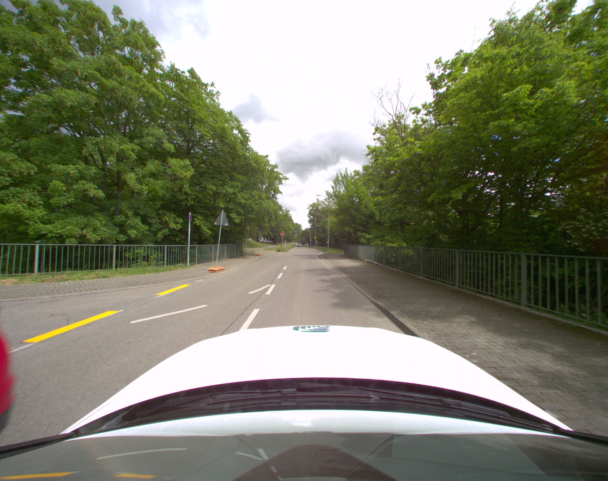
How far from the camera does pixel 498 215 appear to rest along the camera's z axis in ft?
24.6

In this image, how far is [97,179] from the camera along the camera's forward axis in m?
10.1

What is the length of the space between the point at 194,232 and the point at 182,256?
3.28 m

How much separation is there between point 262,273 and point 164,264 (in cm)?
486

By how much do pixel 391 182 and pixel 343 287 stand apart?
4.13 meters

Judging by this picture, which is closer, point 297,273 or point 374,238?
point 297,273

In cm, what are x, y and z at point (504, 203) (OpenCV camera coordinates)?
(617, -109, 715)

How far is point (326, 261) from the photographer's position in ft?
54.6

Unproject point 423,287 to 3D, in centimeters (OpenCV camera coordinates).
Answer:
(348, 145, 687)

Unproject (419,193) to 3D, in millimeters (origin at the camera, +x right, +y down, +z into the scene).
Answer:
(3813, -1530, 7757)

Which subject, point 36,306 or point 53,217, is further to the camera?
point 53,217

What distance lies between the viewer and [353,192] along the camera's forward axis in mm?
18764

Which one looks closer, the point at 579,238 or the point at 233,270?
the point at 579,238

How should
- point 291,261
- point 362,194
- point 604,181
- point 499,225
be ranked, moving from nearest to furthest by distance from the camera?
point 604,181 → point 499,225 → point 291,261 → point 362,194

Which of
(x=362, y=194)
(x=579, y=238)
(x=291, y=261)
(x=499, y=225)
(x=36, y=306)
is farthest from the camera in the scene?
(x=362, y=194)

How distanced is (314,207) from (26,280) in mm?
63893

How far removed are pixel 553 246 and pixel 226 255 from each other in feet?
55.8

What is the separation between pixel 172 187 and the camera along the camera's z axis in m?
11.5

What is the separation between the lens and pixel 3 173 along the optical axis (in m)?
8.03

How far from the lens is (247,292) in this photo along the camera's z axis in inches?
271

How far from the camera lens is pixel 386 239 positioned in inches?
676

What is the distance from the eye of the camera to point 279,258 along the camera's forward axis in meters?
20.0

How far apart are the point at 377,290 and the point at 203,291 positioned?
5228 millimetres
